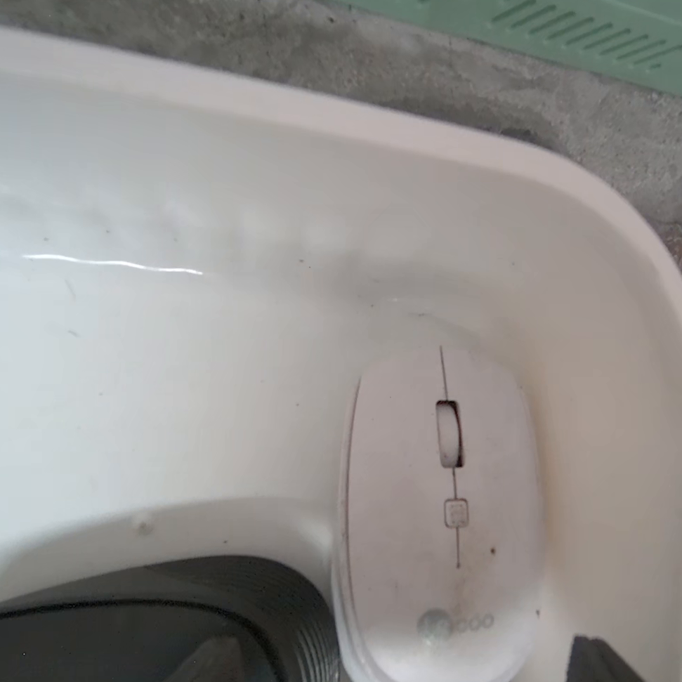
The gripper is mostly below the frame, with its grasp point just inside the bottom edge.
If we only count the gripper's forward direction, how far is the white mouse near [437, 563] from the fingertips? 2.8 centimetres
